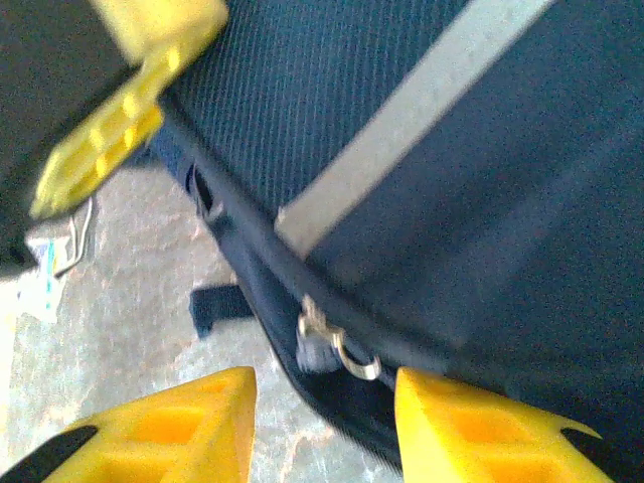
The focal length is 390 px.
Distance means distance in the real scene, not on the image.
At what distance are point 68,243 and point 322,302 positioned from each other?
0.45m

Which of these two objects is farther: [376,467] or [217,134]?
[376,467]

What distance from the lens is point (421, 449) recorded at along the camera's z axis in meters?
0.07

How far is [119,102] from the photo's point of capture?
7.9 cm

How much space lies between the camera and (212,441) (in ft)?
0.20

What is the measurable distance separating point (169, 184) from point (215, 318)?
0.414 feet

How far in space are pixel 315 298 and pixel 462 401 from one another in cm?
3.6

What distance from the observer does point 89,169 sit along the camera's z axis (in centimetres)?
9.0

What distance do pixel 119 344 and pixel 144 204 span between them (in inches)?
4.99

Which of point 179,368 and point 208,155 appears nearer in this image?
point 208,155

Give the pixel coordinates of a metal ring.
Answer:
(347,354)

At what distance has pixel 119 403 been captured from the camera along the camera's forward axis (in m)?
0.34

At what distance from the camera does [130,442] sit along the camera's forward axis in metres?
0.06

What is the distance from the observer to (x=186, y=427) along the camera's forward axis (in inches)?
2.81

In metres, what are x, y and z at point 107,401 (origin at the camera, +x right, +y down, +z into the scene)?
(-0.196, 0.146, 0.348)

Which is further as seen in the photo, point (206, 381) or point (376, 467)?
point (376, 467)

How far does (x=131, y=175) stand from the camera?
1.208 feet

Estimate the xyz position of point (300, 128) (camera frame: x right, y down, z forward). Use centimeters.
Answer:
(-0.6, -2.5, 9.0)
